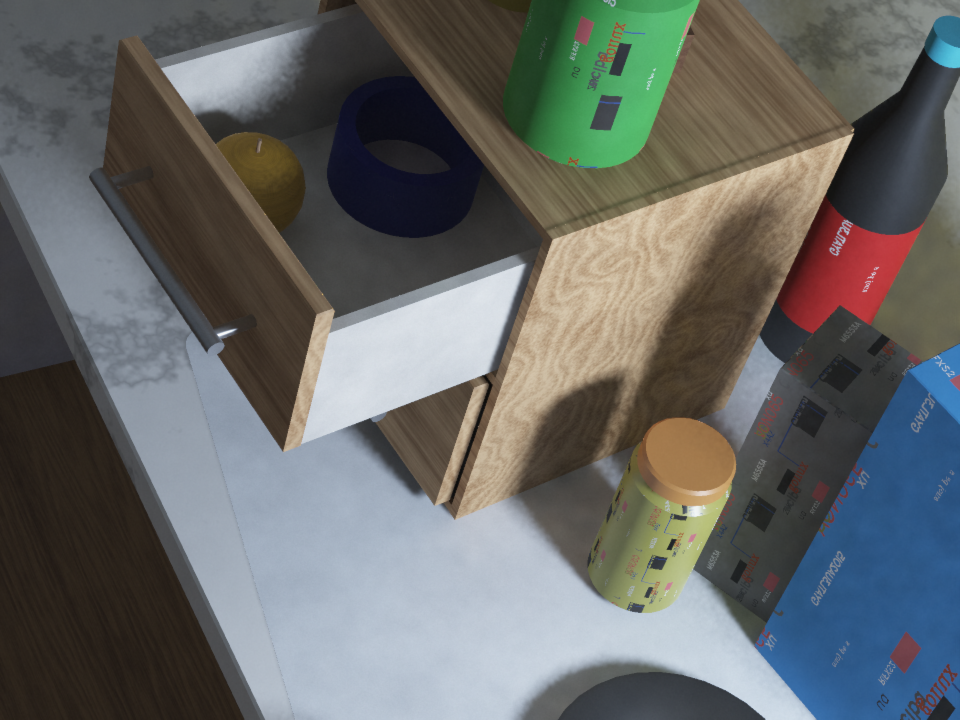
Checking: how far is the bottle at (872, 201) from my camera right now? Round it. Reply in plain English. The picture puts the bottle at (872, 201) at a depth of 1.5 metres.
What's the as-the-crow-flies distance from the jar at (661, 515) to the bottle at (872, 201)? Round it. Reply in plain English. The distance from the jar at (661, 515) to the bottle at (872, 201) is 0.3 metres.
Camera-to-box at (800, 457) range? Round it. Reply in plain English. The picture puts the box at (800, 457) at a depth of 1.4 metres.
